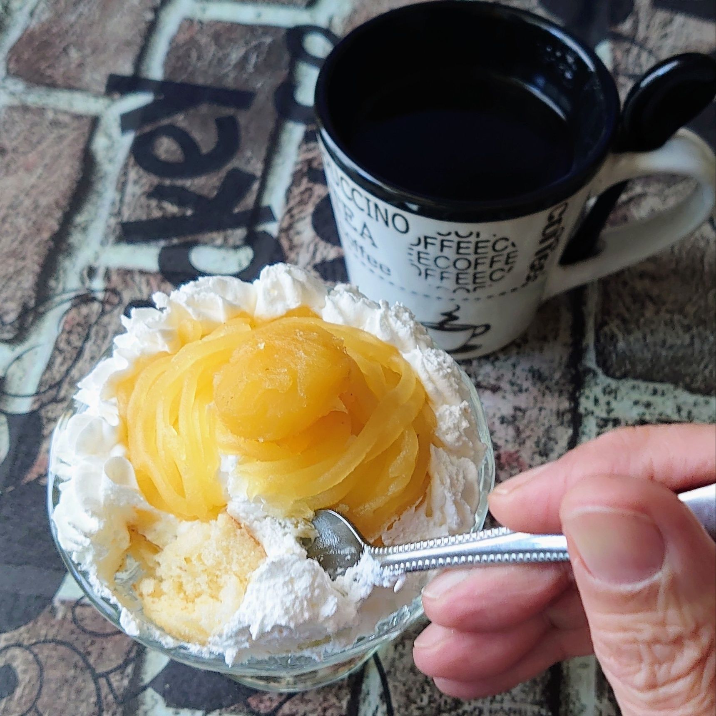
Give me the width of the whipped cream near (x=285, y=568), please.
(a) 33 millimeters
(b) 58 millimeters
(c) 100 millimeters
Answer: c
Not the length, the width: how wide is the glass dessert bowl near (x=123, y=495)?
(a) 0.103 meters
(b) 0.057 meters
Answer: a
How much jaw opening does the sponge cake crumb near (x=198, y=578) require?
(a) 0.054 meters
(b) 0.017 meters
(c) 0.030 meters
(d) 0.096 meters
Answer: c
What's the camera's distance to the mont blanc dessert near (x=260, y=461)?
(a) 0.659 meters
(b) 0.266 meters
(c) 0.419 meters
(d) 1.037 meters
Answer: b
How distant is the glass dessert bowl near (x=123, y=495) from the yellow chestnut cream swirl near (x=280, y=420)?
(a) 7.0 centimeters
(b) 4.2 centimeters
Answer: b
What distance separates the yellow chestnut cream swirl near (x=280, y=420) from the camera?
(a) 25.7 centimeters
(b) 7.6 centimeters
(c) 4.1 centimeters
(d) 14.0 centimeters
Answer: a
